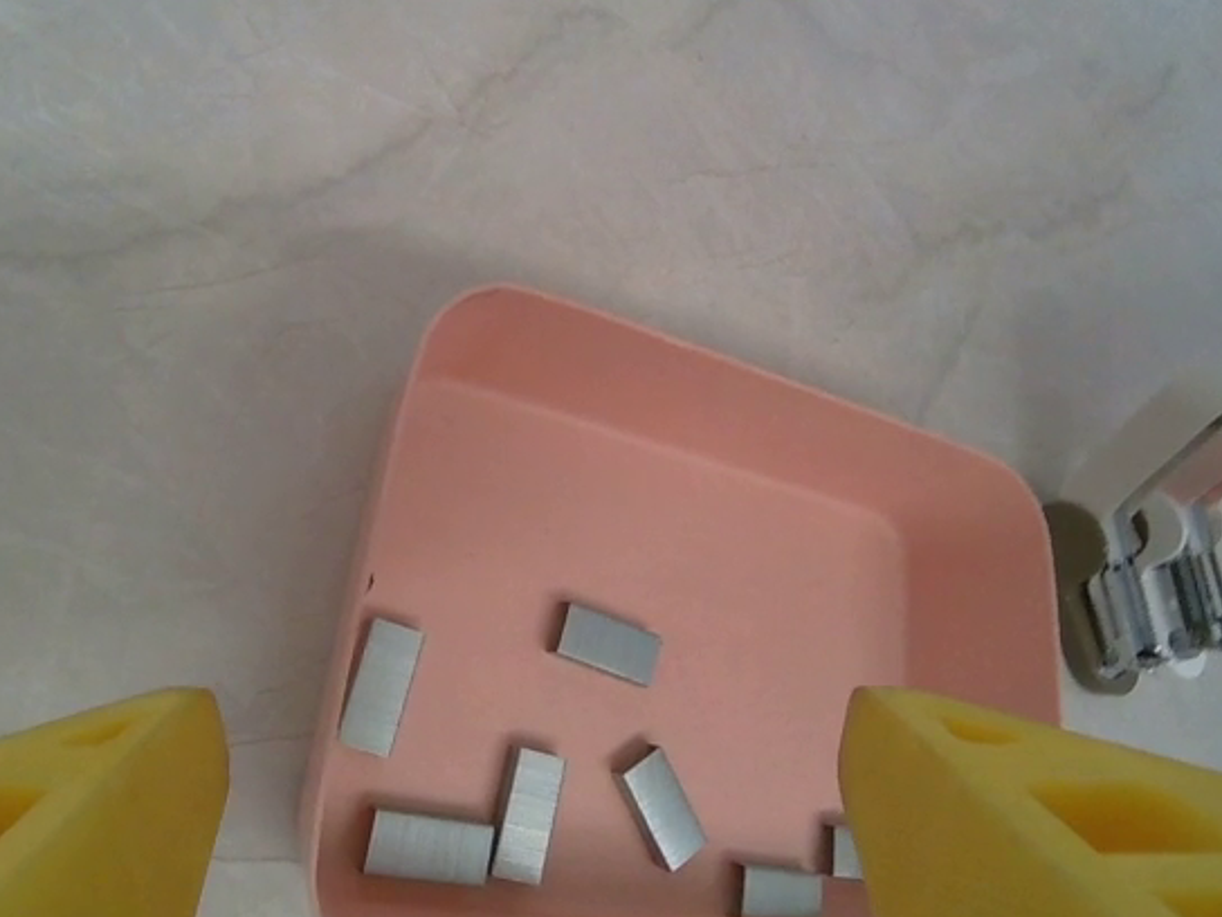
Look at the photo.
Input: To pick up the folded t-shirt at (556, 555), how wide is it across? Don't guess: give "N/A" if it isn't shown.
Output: N/A
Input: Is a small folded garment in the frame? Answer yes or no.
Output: no
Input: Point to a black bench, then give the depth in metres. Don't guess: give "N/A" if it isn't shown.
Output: N/A
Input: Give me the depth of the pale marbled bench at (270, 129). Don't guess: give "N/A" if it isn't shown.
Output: ~0.217 m
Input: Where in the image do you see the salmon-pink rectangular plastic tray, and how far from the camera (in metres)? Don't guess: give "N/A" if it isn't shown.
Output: (719, 533), 0.240 m
